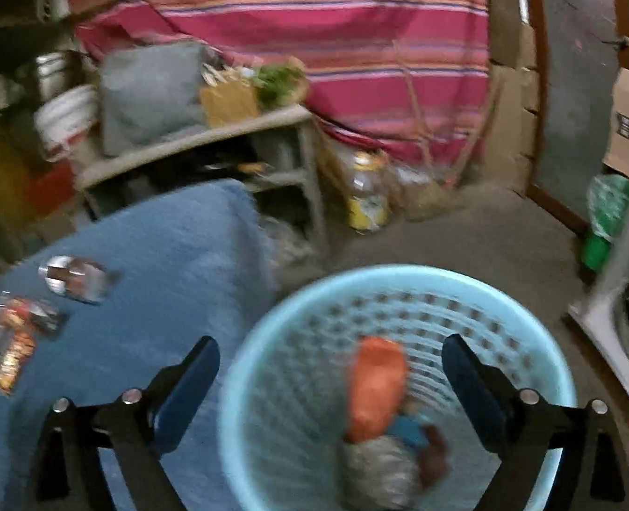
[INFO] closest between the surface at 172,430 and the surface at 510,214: surface at 172,430
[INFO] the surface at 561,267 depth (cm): 84.7
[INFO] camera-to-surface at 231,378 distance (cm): 18.5
